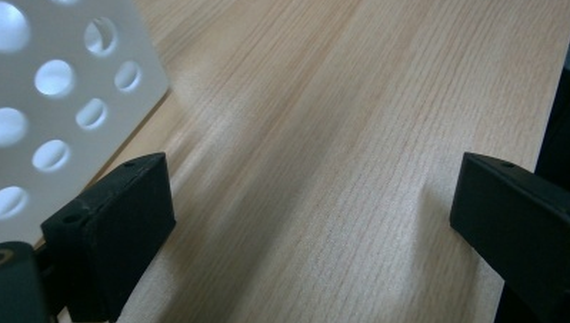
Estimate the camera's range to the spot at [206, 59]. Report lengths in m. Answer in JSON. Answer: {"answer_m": 0.124}
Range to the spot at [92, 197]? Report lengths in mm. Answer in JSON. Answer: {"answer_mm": 63}
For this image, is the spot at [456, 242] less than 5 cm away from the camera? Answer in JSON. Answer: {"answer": false}
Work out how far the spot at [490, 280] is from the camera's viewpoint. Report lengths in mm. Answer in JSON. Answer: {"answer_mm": 91}
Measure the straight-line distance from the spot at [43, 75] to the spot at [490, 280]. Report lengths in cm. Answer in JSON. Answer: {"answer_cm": 12.9}
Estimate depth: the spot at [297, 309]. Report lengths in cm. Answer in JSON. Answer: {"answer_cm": 8.7}
